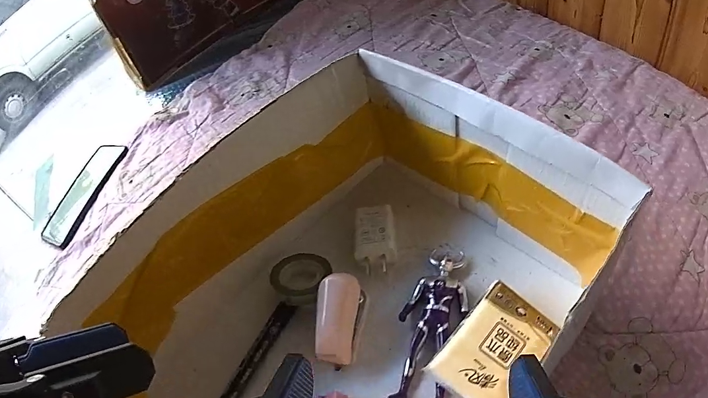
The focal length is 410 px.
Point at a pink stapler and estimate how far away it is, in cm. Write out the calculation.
Position in the image: (338, 317)
Edges: (327, 362), (347, 273)
Size in pixels = sqrt((347 - 327)^2 + (362 - 273)^2) = 91 px
Physical size: about 6.1 cm
Distance = focal length * physical size / size in pixels = 410 * 6.1 / 91 = 27.5 cm
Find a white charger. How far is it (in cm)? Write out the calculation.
Position in the image: (374, 232)
Edges: (374, 206), (376, 265)
Size in pixels = sqrt((376 - 374)^2 + (265 - 206)^2) = 59 px
Physical size: about 4.7 cm
Distance = focal length * physical size / size in pixels = 410 * 4.7 / 59 = 32.7 cm
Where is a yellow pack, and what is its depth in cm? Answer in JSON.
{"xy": [496, 350], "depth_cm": 23.7}
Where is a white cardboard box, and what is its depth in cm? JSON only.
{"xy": [496, 116], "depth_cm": 22.3}
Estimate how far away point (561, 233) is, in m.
0.255
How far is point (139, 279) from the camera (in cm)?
23.1
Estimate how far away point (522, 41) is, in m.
0.465
